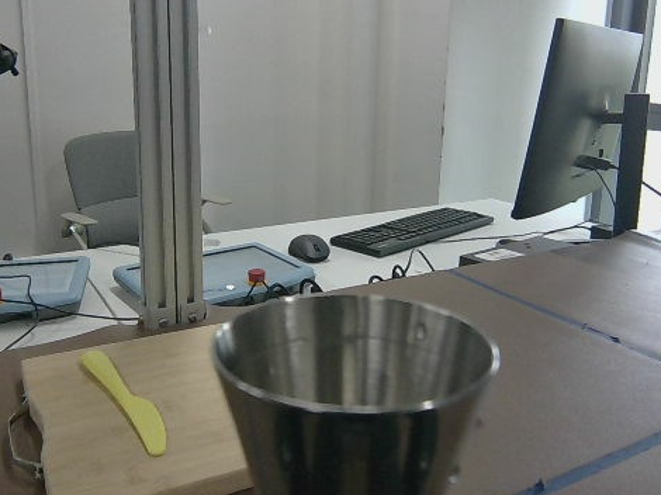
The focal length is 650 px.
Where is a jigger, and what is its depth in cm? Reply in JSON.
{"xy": [352, 390], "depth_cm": 17.0}
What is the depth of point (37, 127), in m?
2.42
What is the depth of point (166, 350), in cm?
61.2
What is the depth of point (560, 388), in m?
0.58
